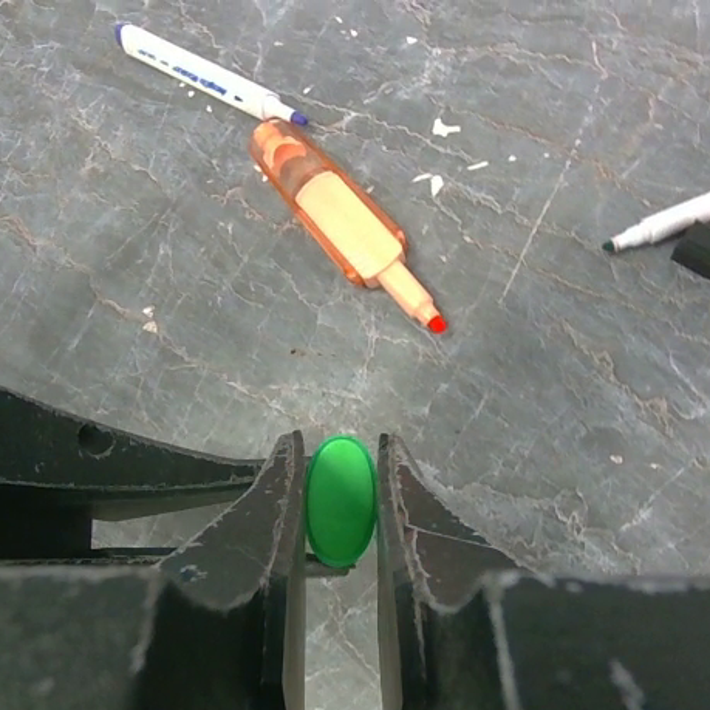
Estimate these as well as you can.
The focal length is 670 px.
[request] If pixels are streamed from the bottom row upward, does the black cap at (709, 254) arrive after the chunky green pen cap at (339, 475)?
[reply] yes
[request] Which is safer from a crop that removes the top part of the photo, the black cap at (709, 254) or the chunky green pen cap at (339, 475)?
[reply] the chunky green pen cap
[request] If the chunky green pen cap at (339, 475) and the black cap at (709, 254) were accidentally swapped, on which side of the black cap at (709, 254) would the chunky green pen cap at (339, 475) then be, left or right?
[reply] right
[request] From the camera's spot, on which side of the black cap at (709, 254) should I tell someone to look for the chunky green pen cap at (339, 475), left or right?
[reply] left
